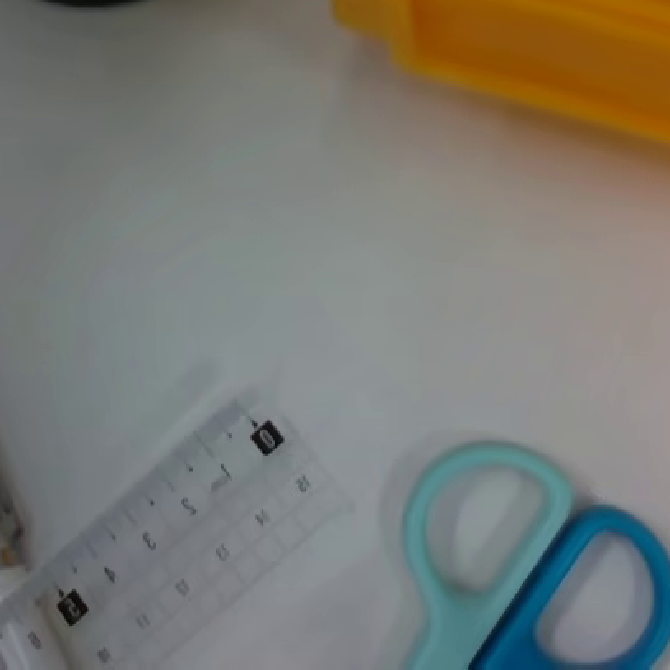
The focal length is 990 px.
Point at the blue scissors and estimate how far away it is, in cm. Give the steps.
Location: (483, 629)
Endpoints: (407, 556), (667, 556)
Span in pixels = 667 − 407 = 260 px
Actual span ≈ 4.7 cm
Depth = focal length × actual span ÷ span in pixels = 990 × 4.7 ÷ 260 = 17.9 cm
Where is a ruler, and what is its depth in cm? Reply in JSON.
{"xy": [241, 493], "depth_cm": 18.6}
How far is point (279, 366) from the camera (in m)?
0.205
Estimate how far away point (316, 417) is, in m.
0.202
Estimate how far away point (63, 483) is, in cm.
20.6
